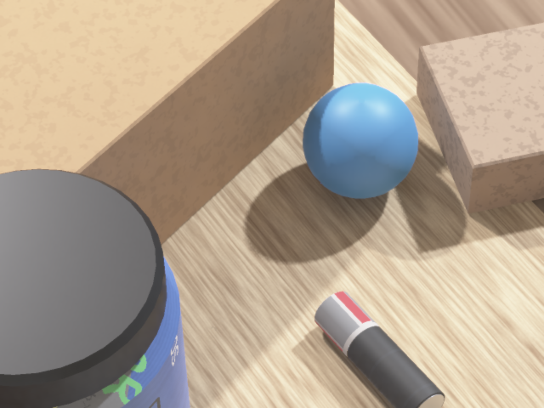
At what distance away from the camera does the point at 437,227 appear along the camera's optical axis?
608mm

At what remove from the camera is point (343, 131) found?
58.9 centimetres

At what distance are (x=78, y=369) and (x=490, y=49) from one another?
253mm

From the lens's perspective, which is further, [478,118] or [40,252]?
[478,118]

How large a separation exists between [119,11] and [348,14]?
0.12 metres

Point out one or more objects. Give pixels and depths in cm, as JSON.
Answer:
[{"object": "ball", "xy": [360, 140], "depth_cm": 58.8}]

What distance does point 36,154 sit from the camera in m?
0.54

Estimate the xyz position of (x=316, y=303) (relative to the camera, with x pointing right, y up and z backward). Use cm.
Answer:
(1.5, -3.3, -58.8)

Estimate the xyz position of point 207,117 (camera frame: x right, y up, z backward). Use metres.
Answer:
(-0.021, 0.029, -0.587)

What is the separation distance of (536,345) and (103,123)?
15.8cm

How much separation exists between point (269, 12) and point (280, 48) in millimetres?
22

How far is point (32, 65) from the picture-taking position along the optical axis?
0.57m

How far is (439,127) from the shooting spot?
2.049 ft

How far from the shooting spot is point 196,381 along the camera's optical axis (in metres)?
0.57

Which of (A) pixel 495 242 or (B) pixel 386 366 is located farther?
(A) pixel 495 242

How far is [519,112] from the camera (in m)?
0.61

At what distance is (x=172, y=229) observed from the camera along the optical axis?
0.60 meters

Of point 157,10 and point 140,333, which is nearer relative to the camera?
point 140,333
